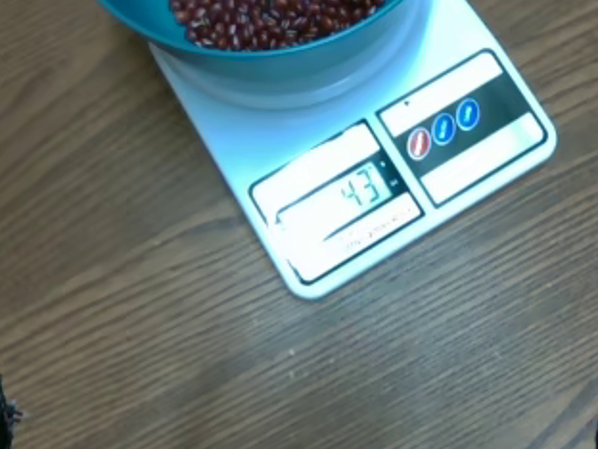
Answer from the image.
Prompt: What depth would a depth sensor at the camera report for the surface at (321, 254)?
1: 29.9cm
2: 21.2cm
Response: 1

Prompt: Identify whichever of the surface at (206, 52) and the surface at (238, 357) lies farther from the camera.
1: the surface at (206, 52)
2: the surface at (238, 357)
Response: 2

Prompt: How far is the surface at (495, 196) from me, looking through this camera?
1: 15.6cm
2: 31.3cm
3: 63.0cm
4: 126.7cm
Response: 2

